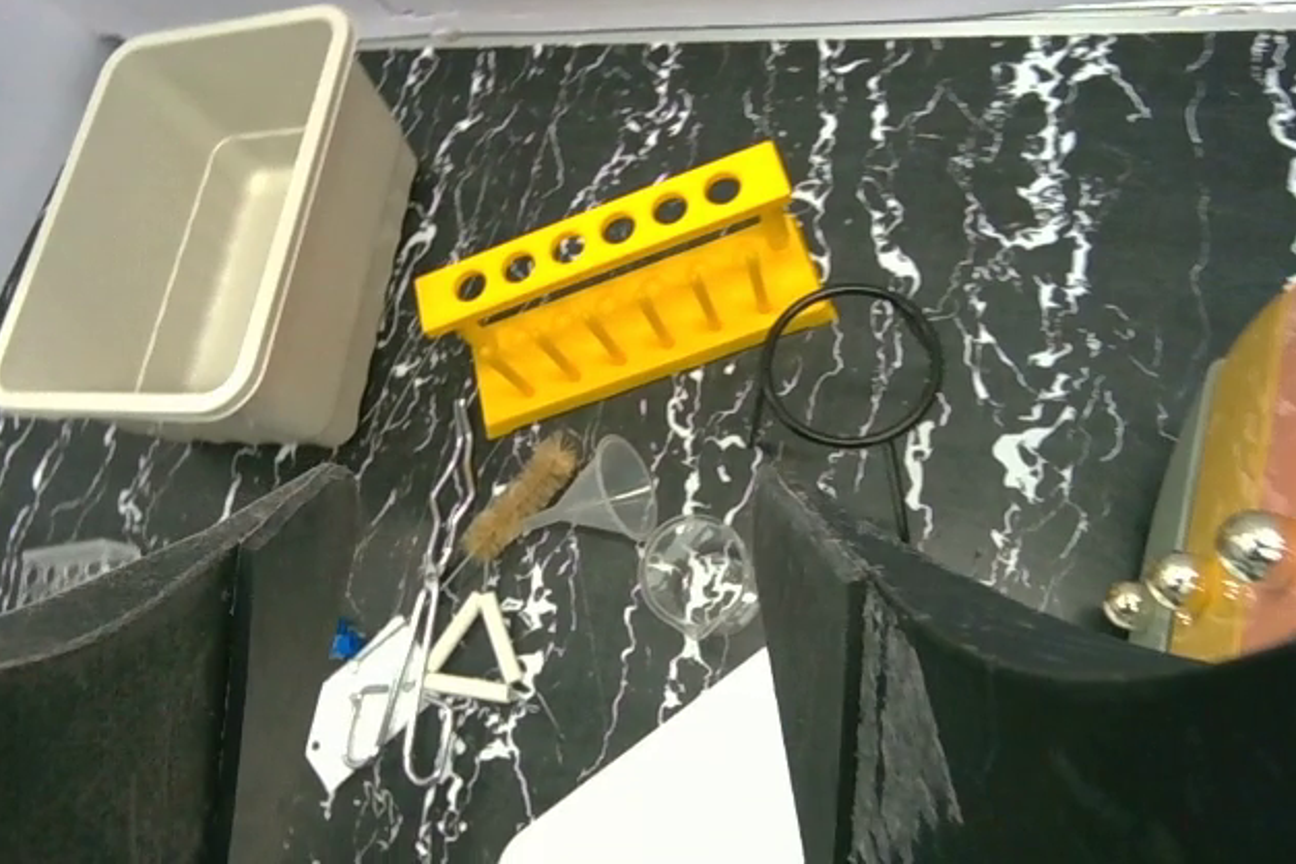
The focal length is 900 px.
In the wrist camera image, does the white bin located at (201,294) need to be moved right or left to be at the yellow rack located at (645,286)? right
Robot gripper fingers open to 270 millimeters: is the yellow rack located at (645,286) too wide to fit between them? no
